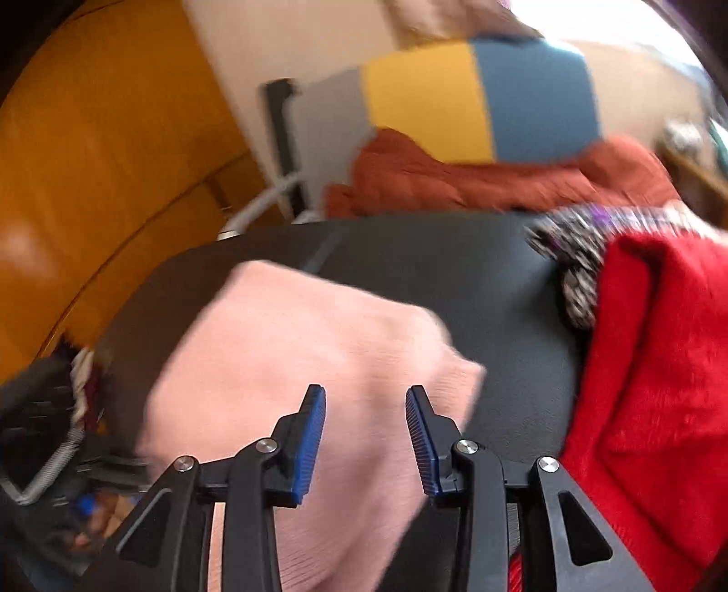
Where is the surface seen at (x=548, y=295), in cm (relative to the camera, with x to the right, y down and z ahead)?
(17.7, -2.3, 22.7)

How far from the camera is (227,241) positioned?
63.3cm

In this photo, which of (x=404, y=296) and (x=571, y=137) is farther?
(x=571, y=137)

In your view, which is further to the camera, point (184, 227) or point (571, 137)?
point (184, 227)

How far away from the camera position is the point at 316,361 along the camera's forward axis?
202mm

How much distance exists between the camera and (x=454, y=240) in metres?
0.331

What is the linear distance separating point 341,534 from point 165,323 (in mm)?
503

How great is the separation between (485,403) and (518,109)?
2.750 ft

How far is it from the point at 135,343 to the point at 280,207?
52.28 inches

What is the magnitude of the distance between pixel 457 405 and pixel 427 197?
47.3cm

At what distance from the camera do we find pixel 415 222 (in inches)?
15.37

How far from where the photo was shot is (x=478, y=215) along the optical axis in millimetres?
357

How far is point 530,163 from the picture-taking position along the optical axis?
0.603 m

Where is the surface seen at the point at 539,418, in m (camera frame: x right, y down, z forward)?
(0.123, 0.069, 0.159)

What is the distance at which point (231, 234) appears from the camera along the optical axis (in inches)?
31.25

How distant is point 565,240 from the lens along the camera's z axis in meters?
0.195

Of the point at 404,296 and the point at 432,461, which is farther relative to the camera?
the point at 404,296

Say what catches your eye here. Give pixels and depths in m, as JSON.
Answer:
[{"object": "table", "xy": [410, 255], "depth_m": 0.336}]
